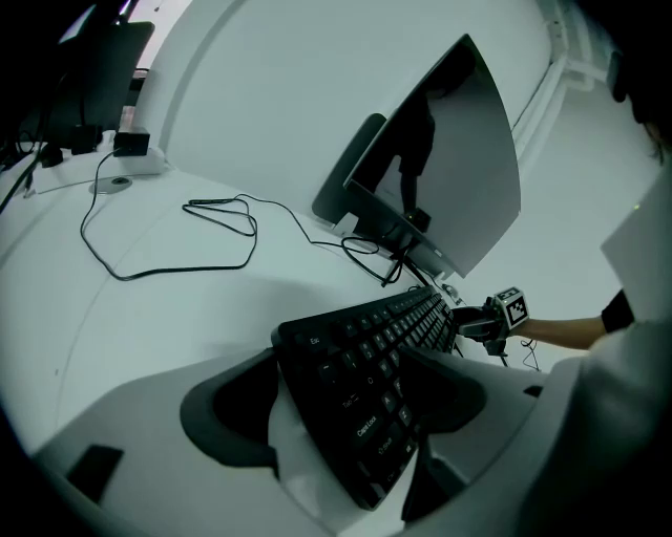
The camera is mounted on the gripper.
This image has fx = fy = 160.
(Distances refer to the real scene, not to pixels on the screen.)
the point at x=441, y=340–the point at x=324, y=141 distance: 389 millimeters.
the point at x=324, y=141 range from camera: 258 millimeters.
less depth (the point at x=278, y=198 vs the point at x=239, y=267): The point at x=239, y=267.
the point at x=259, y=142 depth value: 225 millimeters.
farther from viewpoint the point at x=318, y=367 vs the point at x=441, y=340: The point at x=441, y=340.
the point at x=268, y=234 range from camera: 211 millimeters.
